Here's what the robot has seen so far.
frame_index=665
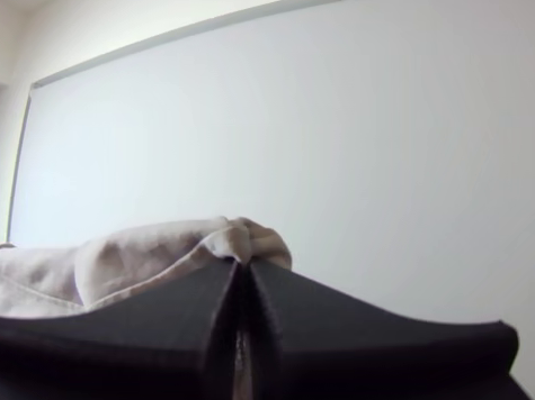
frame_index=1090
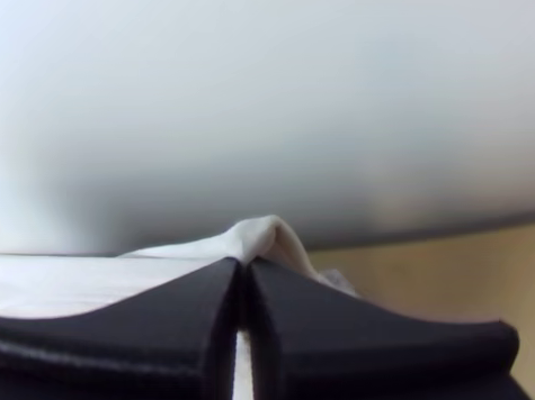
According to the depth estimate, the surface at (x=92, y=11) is 0.341 m from the camera.
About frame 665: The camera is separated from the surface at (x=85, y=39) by 1.145 m.
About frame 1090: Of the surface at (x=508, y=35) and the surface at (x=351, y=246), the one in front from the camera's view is the surface at (x=508, y=35).
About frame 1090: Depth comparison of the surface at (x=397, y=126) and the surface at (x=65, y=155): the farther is the surface at (x=65, y=155).
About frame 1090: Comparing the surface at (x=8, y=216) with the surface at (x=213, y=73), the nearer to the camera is the surface at (x=213, y=73).
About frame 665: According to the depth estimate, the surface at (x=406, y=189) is 0.666 m from the camera.
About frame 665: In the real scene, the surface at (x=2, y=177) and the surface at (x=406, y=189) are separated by 1.324 m, point to point.
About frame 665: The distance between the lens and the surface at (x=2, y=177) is 1.181 m.
